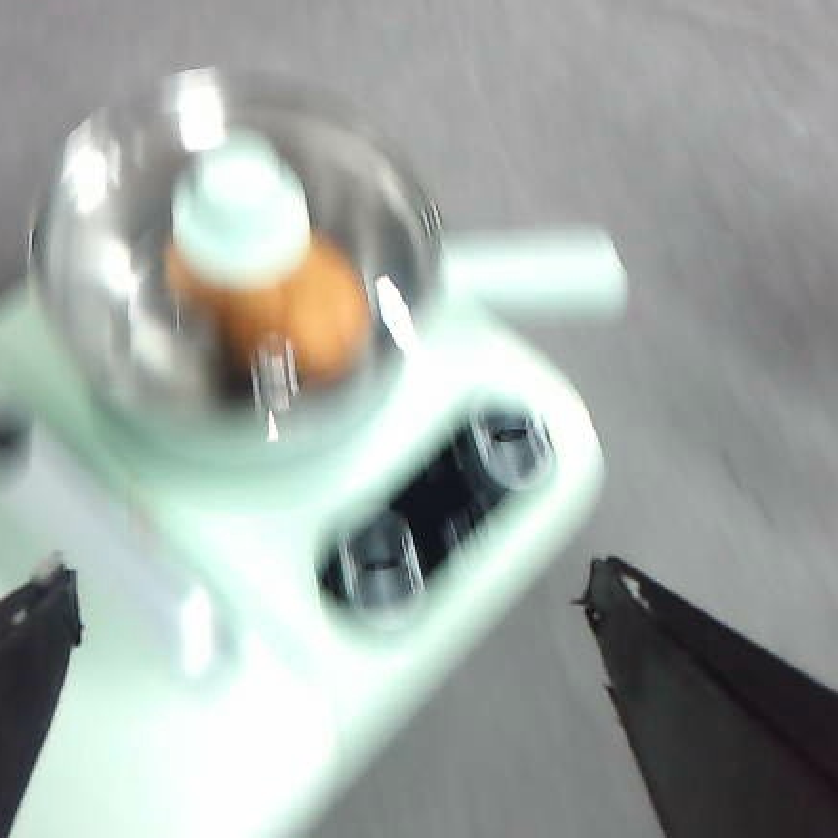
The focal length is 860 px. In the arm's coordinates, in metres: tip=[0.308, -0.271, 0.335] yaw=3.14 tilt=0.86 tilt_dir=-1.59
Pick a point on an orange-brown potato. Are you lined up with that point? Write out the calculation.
Orange-brown potato: pixel (305, 315)
Spot straight below the gripper: (330, 751)
Error right in the image ≈ -0.009 m
Error up in the image ≈ 0.143 m
Image right, in the arm's axes = (cos(yaw), sin(yaw)) = (cos(3.14), sin(3.14)) = (-1.000, 0.002)
Image up, in the arm's axes = (-sin(yaw), cos(yaw)) = (-0.002, -1.000)
Move = error right × image right + error up × image up = -0.009 × (-1.000, 0.002) + 0.143 × (-0.002, -1.000) = (0.009, -0.143) m
Goal = tip + move = (0.308, -0.271) + (0.009, -0.143) = (0.317, -0.414) m
Length of the move = √(0.009² + (-0.143)²) = 0.143 m
Lined up (within 0.02 m)? 0.143 ≥ 0.02, so no
